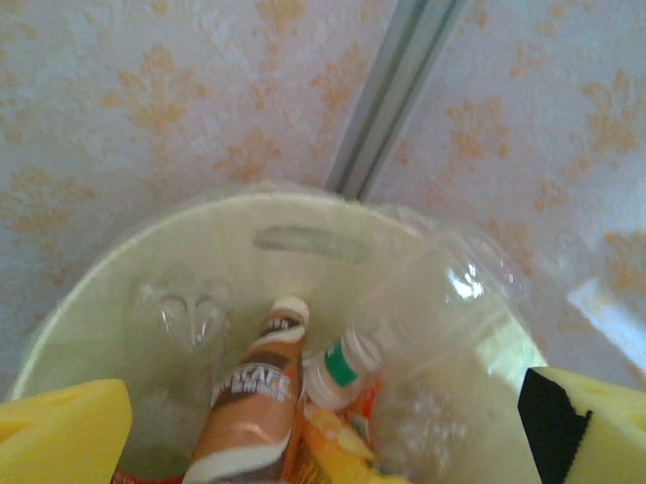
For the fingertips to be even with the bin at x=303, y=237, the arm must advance 195 mm.
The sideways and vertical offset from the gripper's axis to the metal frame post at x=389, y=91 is 51 mm to the right and 44 mm up.
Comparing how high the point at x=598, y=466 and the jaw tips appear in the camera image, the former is lower.
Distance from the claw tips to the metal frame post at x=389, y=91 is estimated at 276 mm.
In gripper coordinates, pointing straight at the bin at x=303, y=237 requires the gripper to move down.
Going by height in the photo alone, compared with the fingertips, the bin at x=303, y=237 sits higher.
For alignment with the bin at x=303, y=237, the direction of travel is left.
